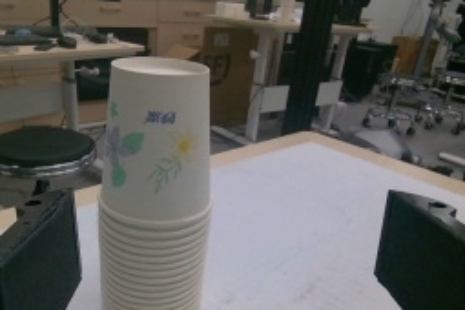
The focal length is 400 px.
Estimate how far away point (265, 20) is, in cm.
212.6
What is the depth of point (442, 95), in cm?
370.5
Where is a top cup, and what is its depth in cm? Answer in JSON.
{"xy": [157, 143], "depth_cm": 20.4}
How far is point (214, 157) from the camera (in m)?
0.655
